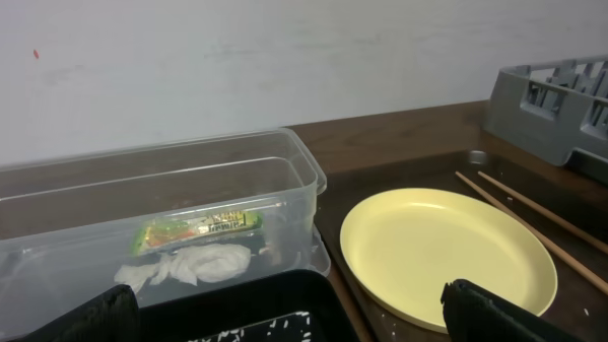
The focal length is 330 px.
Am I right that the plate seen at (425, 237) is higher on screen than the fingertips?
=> yes
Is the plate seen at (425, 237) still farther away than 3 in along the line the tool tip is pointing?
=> yes
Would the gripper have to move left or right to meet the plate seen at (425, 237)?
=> right
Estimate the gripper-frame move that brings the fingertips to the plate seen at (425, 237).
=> 5.7 in to the right; 5.1 in down; 8.4 in forward
